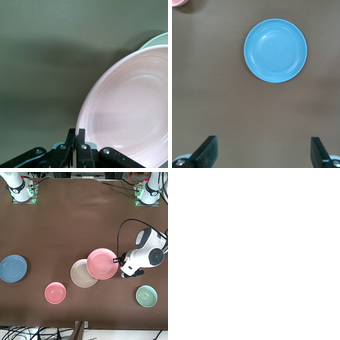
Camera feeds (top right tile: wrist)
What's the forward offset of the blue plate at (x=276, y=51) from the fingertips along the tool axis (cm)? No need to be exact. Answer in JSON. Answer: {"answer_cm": 37}
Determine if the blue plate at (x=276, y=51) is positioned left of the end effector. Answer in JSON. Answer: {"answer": false}
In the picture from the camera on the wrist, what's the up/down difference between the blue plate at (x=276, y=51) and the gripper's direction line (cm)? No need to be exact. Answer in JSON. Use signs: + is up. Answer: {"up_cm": 12}
